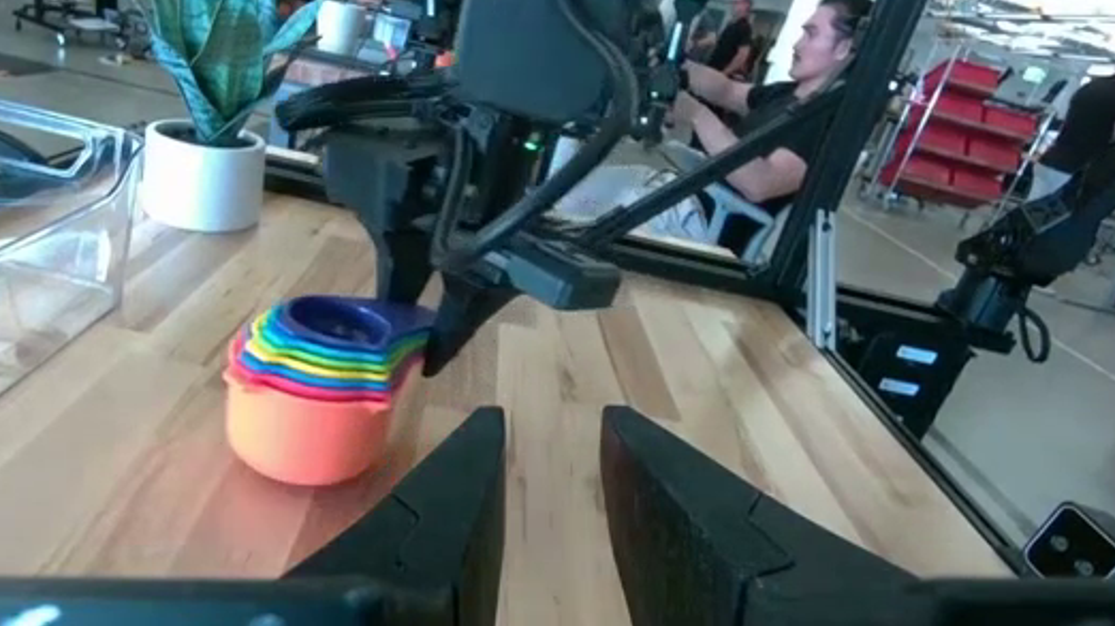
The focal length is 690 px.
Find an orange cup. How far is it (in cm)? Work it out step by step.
Pixel: (310, 441)
Opposite edges: (228, 420), (383, 452)
Apparent size = sqrt((383 - 228)**2 + (452 - 420)**2) = 158 px
Physical size ~ 7.4 cm
Depth = focal length * physical size / apparent size = 690 * 7.4 / 158 = 32.3 cm
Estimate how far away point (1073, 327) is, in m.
4.407
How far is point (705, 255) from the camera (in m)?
0.814
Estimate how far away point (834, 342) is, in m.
0.694
